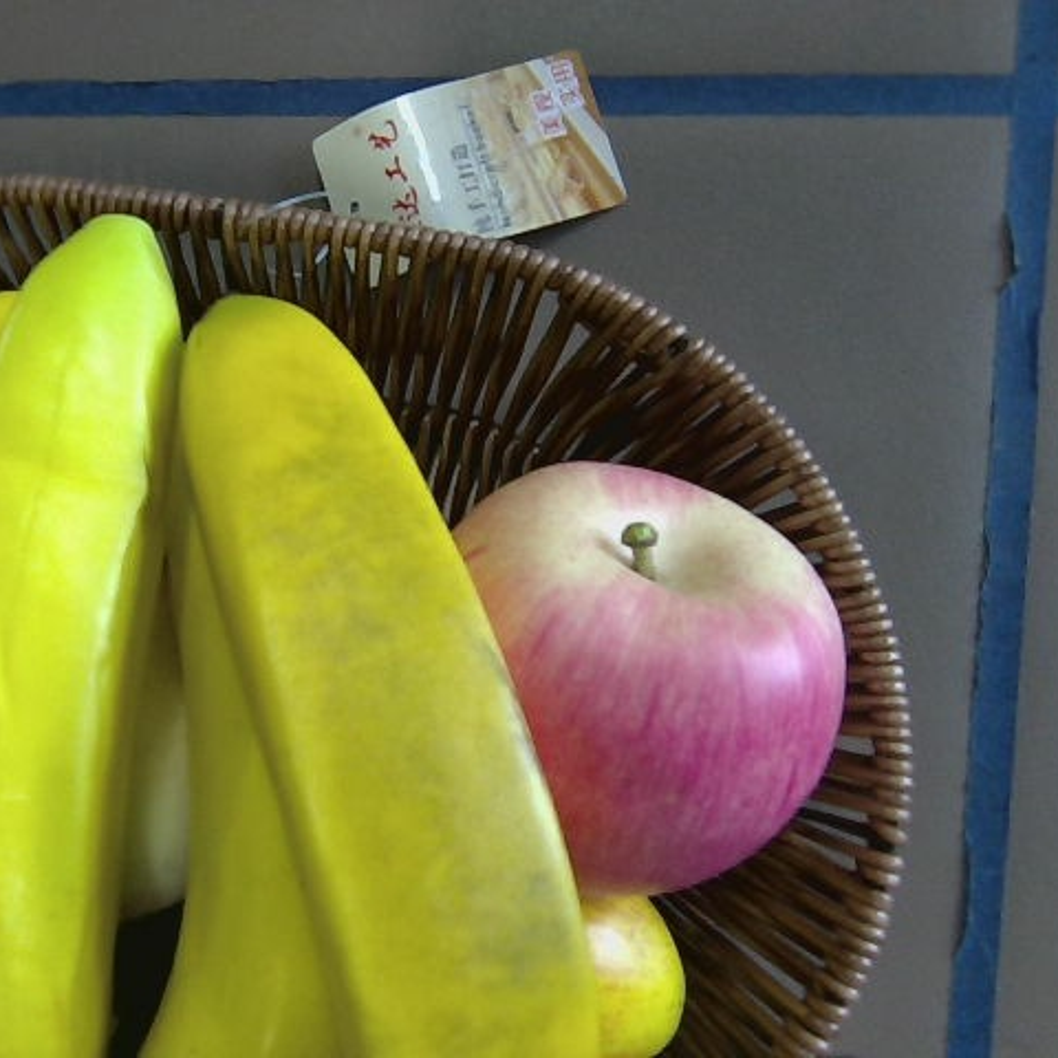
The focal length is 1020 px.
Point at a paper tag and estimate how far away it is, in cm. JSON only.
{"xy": [503, 153], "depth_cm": 25.6}
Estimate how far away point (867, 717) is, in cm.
20.9
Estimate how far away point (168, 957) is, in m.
0.187
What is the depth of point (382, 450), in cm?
17.0
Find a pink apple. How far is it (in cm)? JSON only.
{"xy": [679, 684], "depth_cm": 16.8}
